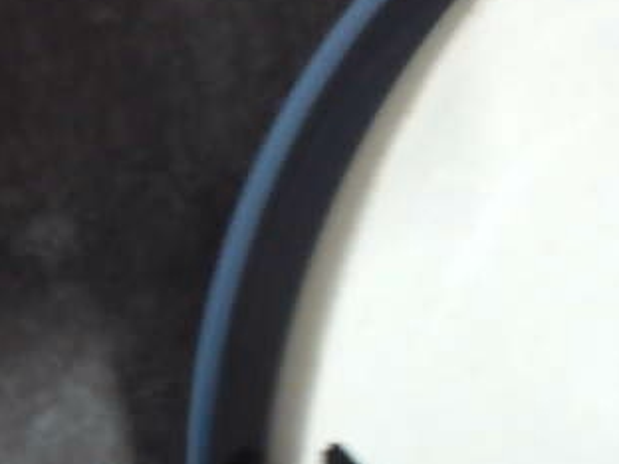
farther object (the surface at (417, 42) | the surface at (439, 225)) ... the surface at (439, 225)
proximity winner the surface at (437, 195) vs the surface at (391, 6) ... the surface at (437, 195)
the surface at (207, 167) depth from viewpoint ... 15.2 centimeters
